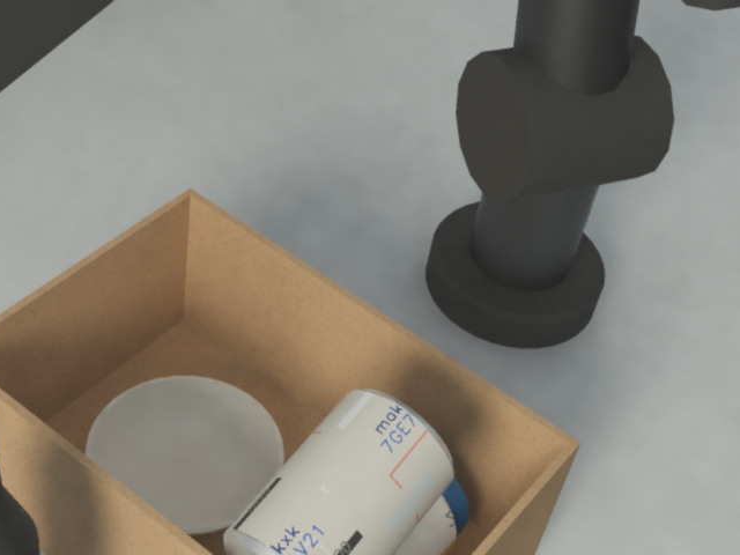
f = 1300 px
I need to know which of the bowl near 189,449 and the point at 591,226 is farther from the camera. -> point at 591,226
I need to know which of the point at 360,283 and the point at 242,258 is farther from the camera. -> point at 360,283
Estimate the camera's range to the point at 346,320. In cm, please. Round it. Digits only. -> 80
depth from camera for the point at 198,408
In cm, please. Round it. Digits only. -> 85
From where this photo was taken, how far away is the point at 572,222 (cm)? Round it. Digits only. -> 90
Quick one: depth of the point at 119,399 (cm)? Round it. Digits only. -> 82
